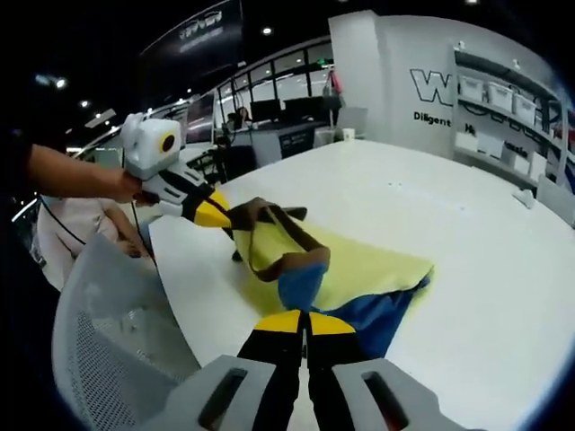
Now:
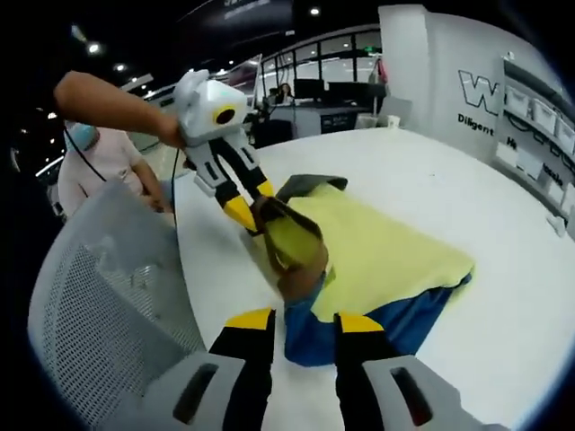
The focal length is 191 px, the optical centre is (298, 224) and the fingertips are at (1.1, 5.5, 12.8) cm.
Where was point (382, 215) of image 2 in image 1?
[343, 237]
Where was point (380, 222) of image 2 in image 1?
[341, 244]
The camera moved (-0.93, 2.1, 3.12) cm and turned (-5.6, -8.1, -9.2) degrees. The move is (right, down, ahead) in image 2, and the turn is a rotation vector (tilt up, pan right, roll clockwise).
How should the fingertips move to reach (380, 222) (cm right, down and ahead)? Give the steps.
Match in image 1: (341, 244)
Lens distortion: too large to triangulate
Estimated depth ≈ 26.6 cm
Right of the camera ≈ 12.2 cm
Down from the camera ≈ -0.4 cm
From the fingertips = (right, down, depth) − fingertips = (12.2, -0.4, 26.6) − (1.1, 5.5, 12.8) = (11.1, -5.9, 13.8) cm
Between the fingers? no
